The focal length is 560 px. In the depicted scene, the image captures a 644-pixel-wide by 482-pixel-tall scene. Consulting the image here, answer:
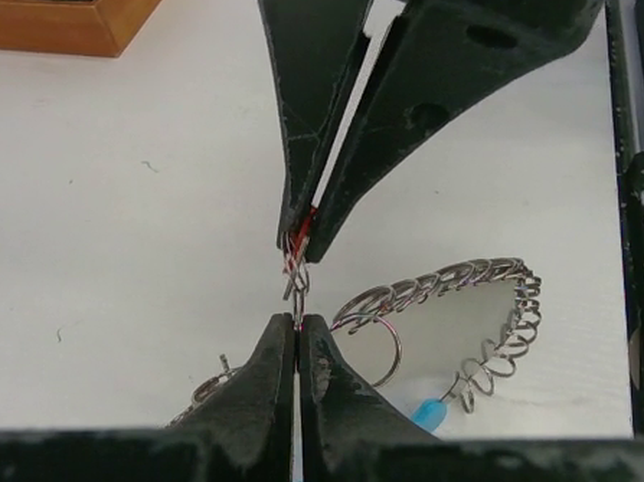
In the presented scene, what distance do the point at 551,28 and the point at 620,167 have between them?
32.5 cm

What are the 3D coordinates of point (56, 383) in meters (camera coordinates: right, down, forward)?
(-0.146, 0.078, 0.302)

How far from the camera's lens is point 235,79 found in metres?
0.45

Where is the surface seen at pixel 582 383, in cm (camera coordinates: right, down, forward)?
(12.8, 7.0, 27.5)

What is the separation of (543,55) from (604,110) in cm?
35.2

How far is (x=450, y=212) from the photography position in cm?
34.7

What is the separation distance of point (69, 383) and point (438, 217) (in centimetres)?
23.2

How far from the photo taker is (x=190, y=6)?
52.0cm

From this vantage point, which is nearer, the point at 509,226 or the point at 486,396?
the point at 486,396

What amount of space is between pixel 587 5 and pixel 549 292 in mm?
259

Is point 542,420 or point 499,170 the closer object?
point 542,420

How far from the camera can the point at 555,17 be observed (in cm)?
7.2

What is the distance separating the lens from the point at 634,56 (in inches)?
16.17

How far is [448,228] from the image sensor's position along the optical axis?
0.34 m

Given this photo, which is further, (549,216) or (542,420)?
(549,216)

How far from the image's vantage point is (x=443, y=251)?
0.33 m

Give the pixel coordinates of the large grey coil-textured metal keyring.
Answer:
[458, 272]

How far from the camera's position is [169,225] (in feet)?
1.19
